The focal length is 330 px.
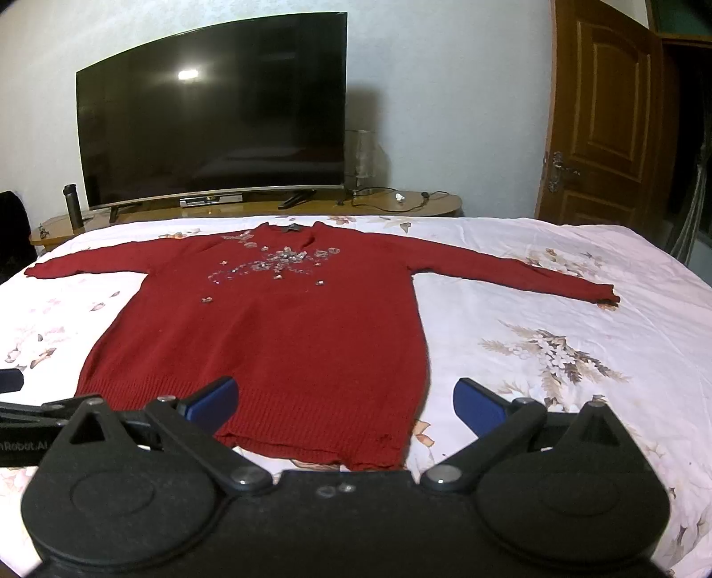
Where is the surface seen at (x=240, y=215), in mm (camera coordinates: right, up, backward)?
(-379, 303, -1089)

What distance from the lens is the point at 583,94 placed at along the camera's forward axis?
1053 millimetres

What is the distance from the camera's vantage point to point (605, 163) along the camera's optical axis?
1.232 m

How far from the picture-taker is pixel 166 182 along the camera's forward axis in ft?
3.641

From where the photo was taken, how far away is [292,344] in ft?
1.196

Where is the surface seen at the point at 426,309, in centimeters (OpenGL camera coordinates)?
(10.6, -1.0, -44.5)

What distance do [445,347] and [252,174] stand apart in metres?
1.045

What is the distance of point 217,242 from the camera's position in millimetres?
644

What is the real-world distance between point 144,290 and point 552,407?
1.927 ft

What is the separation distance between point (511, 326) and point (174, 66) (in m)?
1.336

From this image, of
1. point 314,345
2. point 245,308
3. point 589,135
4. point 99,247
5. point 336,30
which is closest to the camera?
point 314,345

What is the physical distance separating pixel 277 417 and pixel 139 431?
8.25 inches

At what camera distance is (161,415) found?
0.074 meters

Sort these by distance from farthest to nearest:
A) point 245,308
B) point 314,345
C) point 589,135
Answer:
point 589,135 → point 245,308 → point 314,345

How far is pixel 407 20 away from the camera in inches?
41.90

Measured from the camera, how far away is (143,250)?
59.7 centimetres

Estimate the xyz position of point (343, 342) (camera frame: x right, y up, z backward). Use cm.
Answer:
(-0.6, -4.6, -37.0)

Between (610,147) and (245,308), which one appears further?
(610,147)

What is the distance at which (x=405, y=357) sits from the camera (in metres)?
0.345

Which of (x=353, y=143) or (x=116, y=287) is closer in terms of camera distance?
(x=116, y=287)

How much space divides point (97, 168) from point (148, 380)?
1.300 m

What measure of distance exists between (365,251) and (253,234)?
9.99 inches

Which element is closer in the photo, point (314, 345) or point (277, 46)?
point (314, 345)
